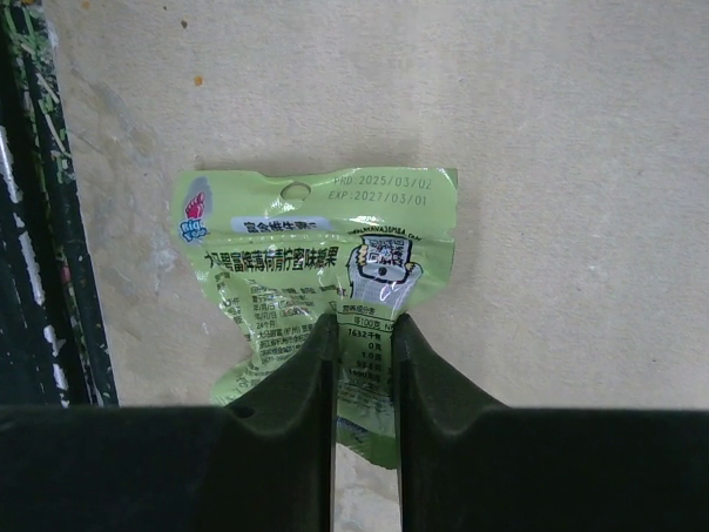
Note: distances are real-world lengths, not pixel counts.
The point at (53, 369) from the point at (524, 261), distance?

Around 7.5 inches

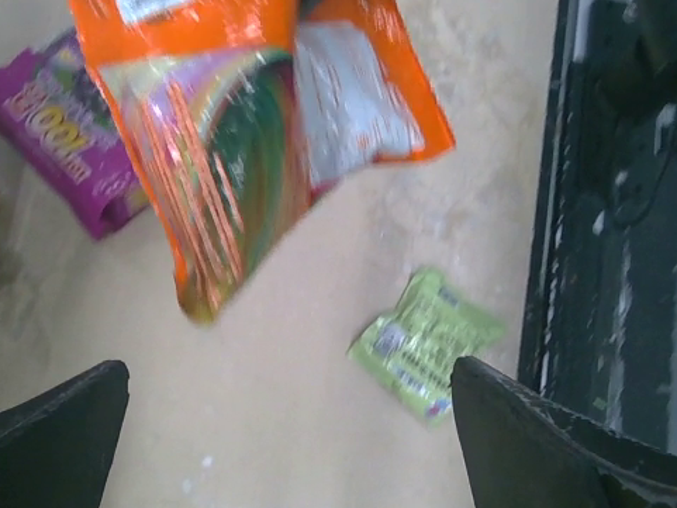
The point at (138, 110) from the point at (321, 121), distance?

Around 3.0 inches

